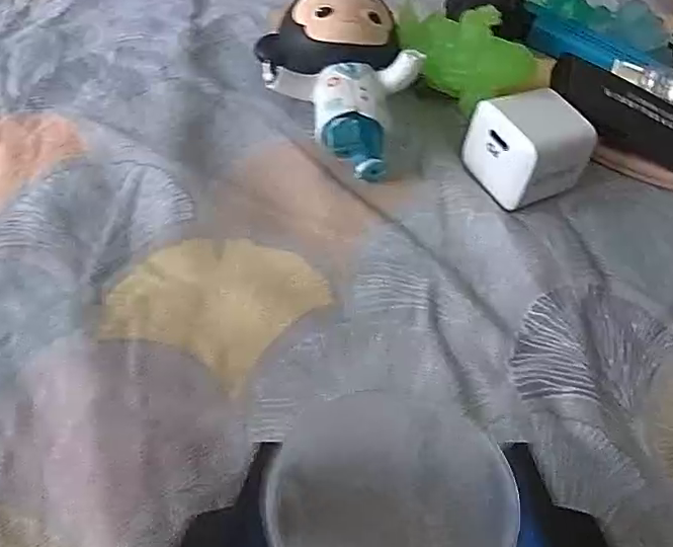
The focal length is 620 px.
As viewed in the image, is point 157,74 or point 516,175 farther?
point 157,74

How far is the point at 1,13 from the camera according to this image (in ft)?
0.74

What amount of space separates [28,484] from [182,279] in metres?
0.06

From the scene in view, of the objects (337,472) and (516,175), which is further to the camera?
(516,175)

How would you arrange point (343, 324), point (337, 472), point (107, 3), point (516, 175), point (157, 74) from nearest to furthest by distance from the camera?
point (337, 472)
point (343, 324)
point (516, 175)
point (157, 74)
point (107, 3)

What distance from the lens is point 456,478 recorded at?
0.428 feet

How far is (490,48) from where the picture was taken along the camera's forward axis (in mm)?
173

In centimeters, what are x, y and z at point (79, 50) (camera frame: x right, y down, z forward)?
(-9.8, -8.5, 21.2)

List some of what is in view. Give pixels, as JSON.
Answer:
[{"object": "clear plastic cup", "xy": [392, 505]}]

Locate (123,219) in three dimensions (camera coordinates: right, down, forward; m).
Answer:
(-0.058, -0.015, 0.164)

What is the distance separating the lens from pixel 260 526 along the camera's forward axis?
0.10 m

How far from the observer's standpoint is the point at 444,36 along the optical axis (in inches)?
7.13

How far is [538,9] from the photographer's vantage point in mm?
245

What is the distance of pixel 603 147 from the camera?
19.6 centimetres

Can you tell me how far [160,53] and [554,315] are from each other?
0.535ft

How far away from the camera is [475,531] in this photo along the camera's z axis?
0.404 feet

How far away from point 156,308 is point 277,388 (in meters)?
0.04

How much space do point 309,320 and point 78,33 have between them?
0.16 meters
